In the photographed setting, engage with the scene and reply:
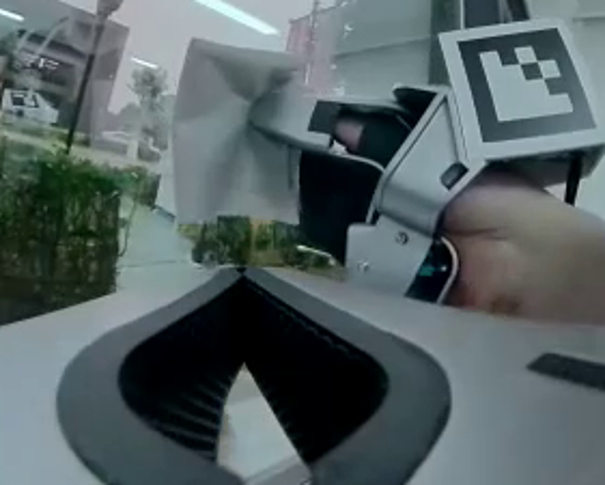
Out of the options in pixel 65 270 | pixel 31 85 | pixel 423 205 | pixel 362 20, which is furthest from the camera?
pixel 362 20

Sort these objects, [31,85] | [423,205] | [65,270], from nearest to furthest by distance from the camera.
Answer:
1. [423,205]
2. [31,85]
3. [65,270]

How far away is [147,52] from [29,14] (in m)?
0.218

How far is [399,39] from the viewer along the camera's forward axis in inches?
36.06

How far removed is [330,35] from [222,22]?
1.134ft

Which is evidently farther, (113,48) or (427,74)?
(427,74)

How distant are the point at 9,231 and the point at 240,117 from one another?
1.581 feet

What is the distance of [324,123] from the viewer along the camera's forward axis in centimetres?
17.9

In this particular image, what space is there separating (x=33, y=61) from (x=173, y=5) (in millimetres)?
283

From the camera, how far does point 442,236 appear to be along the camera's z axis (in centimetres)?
15.6

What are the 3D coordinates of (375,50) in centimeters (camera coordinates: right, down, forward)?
(24.9, -56.0, 87.8)

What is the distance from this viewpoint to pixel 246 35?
597 mm

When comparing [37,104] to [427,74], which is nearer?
[37,104]

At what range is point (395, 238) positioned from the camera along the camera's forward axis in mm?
161

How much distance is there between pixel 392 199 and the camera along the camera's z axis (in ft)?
0.489

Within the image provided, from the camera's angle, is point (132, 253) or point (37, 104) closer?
point (37, 104)

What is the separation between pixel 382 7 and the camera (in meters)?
0.850

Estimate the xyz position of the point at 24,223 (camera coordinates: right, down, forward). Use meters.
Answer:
(-0.441, 0.005, 0.425)

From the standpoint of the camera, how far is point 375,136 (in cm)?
16.9

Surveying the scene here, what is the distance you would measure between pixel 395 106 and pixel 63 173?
515 mm

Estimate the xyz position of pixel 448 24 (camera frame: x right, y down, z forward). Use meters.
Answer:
(0.524, -0.661, 0.891)

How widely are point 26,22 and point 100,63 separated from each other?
0.140 metres

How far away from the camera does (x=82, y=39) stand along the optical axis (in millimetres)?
371
